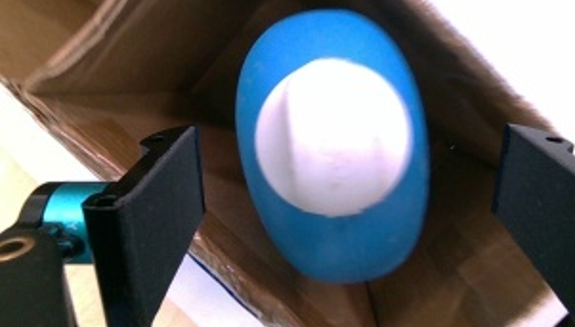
I wonder if the surface at column 182, row 96 is further away from the camera than the surface at column 459, row 100. Return JSON. Answer: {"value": true}
Figure out whether the surface at column 447, row 6 or the surface at column 39, row 205 is nearer the camera. Return JSON. Answer: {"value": "surface at column 39, row 205"}
Give me the range from the camera to the surface at column 449, row 35. Report lengths in centimeters. Return JSON. Answer: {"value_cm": 11.3}
How far is the surface at column 459, row 100 to the surface at column 447, row 6? Report lengths in centimeters. Return JSON. Answer: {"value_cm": 15.1}
Find the depth of the surface at column 88, row 132. Report lengths in centimeters. Return JSON. Answer: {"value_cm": 13.1}
